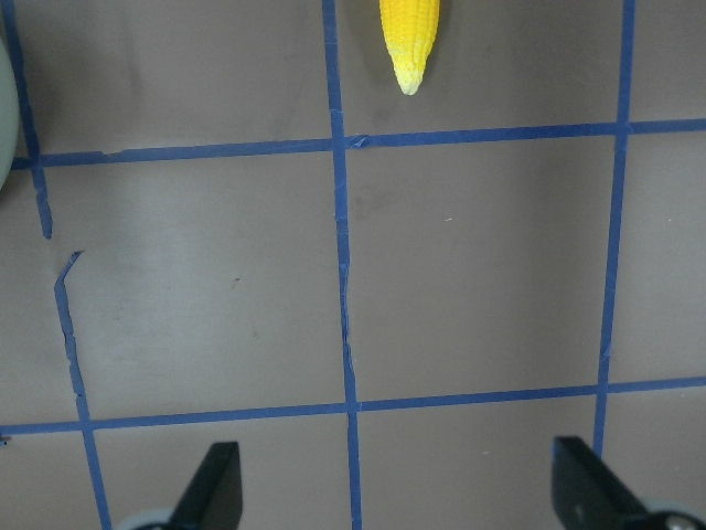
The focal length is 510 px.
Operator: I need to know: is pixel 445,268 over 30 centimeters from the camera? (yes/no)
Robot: yes
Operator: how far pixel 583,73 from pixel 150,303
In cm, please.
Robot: 41 centimeters
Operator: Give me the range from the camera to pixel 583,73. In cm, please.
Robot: 42 centimeters
